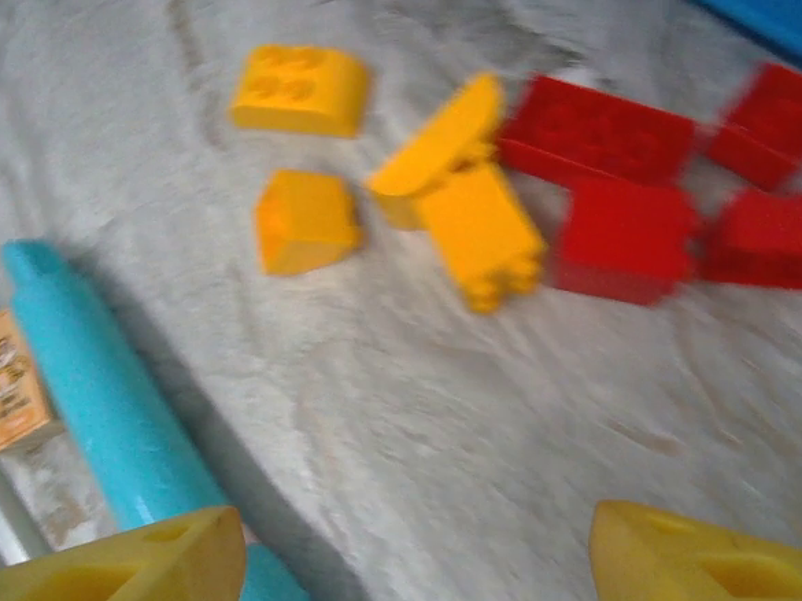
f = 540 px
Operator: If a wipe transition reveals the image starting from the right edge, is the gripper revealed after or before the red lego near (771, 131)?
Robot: After.
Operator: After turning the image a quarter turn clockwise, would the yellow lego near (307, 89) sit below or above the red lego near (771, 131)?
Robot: Above.
